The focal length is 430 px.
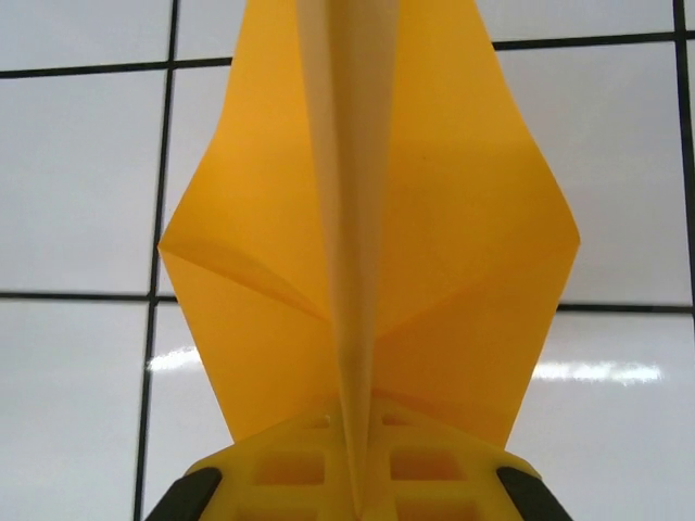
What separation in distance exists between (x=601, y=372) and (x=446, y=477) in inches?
4.18

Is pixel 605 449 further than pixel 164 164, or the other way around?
pixel 164 164

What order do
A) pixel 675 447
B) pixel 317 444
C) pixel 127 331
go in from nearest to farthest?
1. pixel 317 444
2. pixel 675 447
3. pixel 127 331

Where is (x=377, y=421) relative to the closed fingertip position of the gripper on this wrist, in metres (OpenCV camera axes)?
(0.003, -0.006, -0.015)

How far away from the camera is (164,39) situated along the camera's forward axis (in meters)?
0.18

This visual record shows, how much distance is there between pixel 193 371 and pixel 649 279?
0.17 meters

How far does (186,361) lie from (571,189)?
158 mm

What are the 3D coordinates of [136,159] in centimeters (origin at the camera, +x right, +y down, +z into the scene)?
(-8.8, -4.5, 17.9)

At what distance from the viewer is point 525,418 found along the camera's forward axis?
0.15m

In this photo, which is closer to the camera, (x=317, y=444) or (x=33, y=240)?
(x=317, y=444)

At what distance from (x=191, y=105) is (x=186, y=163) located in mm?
25

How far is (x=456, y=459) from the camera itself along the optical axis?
6.6 centimetres

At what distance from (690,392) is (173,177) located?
205mm

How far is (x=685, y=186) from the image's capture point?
0.15 meters

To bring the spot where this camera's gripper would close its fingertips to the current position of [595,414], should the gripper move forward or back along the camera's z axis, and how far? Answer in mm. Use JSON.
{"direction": "forward", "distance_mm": 52}

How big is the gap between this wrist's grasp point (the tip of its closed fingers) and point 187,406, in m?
0.10

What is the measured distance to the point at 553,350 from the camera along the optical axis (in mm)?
149

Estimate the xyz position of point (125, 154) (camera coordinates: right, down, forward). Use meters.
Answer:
(-0.094, -0.047, 0.180)

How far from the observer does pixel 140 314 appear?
0.17 m

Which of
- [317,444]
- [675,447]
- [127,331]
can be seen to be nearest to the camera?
[317,444]

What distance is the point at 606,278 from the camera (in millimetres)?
149

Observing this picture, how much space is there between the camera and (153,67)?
0.604 feet

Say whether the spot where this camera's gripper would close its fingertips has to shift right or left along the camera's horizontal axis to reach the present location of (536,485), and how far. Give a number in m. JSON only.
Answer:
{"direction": "right", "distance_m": 0.024}

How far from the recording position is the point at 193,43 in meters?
0.18

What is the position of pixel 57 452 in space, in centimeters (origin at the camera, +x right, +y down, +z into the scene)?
(-11.5, 7.4, 16.9)

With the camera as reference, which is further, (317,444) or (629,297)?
(629,297)
